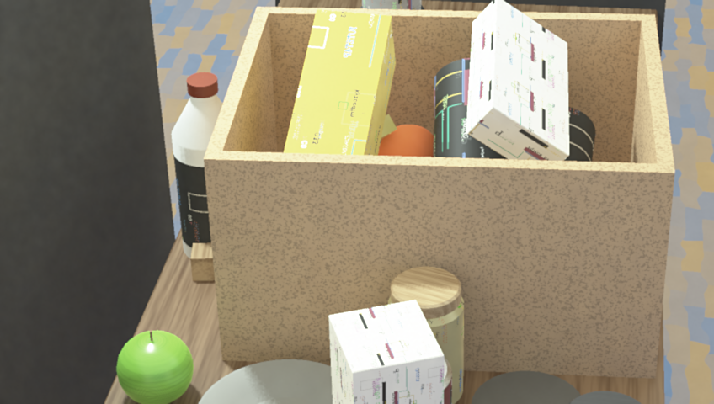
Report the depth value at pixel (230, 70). 4.00 m
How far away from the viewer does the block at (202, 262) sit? 1.58 m
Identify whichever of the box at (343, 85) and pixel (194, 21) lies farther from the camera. pixel (194, 21)
